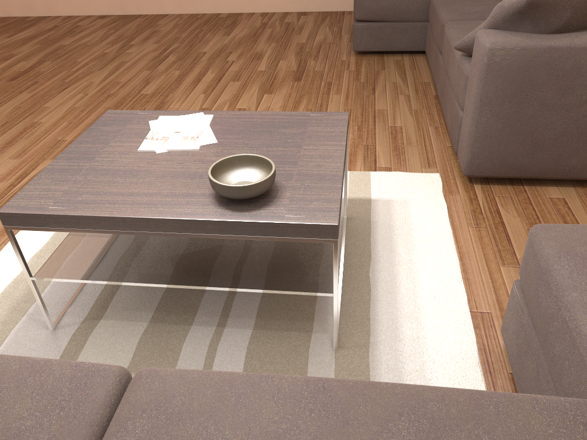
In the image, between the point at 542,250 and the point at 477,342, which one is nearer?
the point at 542,250

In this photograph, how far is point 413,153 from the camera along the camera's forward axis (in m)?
3.06

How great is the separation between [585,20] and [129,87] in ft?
10.9

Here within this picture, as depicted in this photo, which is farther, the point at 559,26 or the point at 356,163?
the point at 356,163

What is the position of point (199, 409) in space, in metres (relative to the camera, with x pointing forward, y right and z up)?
(1.01, -0.19, -0.38)

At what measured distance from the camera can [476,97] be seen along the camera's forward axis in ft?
8.02

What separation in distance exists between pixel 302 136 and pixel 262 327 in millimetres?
767

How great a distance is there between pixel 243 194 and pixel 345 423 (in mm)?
817

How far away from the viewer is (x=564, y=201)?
2.57 m

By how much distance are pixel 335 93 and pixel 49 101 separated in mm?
2276

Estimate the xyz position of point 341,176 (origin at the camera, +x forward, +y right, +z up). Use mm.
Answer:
(1747, 164, 149)

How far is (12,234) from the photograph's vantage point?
1.71 m

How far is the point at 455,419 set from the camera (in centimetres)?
96

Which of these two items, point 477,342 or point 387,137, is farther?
point 387,137

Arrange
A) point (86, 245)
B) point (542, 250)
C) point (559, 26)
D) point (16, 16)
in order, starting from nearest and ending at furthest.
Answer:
point (542, 250) → point (86, 245) → point (559, 26) → point (16, 16)

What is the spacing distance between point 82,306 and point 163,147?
2.41 feet

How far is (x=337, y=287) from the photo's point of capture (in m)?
1.65

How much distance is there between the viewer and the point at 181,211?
1607mm

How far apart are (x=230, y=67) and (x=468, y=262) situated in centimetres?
312

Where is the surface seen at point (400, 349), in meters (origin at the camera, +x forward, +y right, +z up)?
(1.82, 0.38, -0.46)

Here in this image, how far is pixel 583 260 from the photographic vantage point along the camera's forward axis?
1350mm

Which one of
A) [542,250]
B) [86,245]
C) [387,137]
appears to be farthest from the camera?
[387,137]

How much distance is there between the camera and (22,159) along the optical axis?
3.22 meters
